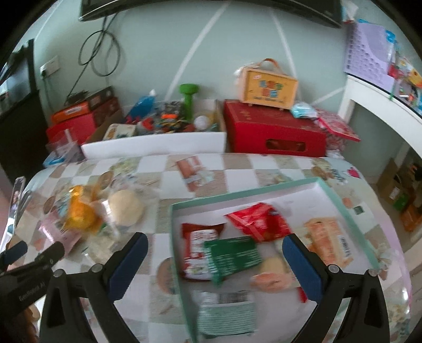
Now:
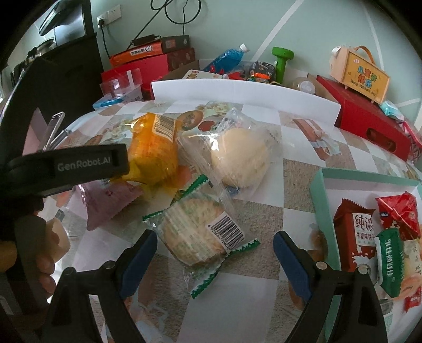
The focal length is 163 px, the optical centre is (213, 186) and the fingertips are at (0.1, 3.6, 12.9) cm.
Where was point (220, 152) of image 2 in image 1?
[110, 209]
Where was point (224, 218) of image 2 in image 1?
[112, 244]
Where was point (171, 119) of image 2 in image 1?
[90, 187]
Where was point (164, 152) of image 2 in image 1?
[85, 213]
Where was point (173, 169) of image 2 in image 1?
[92, 220]
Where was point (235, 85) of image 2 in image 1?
[136, 142]
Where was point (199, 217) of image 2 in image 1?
[102, 245]
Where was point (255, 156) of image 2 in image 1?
[129, 207]
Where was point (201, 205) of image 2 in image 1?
[103, 239]
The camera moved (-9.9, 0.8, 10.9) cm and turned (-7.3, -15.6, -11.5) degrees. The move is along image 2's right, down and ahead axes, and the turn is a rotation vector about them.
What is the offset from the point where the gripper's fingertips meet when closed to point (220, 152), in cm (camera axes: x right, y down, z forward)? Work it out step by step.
Match in image 1: (110, 209)
Lens distortion: too large to triangulate
Depth by eye ≈ 13.0 cm
Right of the camera = (x - centre x) × depth / focal length = (220 - 213) × 13.0 / 163 = 0.6 cm
Down from the camera = (y - centre y) × depth / focal length = (152 - 186) × 13.0 / 163 = -2.7 cm
Offset = (right, down, depth) - fingertips = (0.6, -2.7, 13.0) - (0.1, 3.6, 12.9) = (0.5, -6.3, 0.1) cm
Would closing now pinch that exact spot? no
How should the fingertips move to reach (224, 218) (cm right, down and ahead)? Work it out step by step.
Match in image 1: (112, 244)
Lens distortion: too large to triangulate
Depth by eye ≈ 11.2 cm
Right of the camera = (x - centre x) × depth / focal length = (224 - 213) × 11.2 / 163 = 0.8 cm
Down from the camera = (y - centre y) × depth / focal length = (218 - 186) × 11.2 / 163 = 2.2 cm
Offset = (right, down, depth) - fingertips = (0.8, 2.2, 11.2) - (0.1, 3.6, 12.9) = (0.7, -1.4, -1.7) cm
Would closing now pinch that exact spot? maybe
